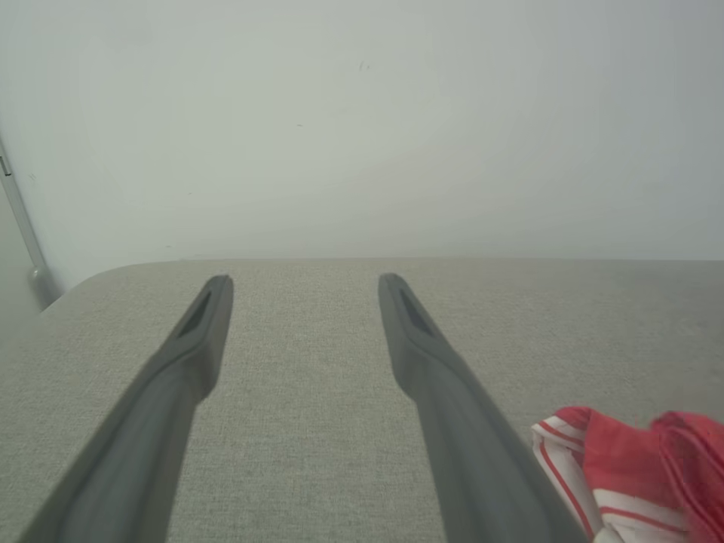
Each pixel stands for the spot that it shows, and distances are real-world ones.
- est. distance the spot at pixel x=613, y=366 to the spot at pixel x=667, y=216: 58 centimeters
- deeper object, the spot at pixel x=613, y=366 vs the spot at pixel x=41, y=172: the spot at pixel x=41, y=172
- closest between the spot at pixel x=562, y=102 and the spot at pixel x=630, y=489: the spot at pixel x=630, y=489
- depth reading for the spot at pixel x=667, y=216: 75 centimeters
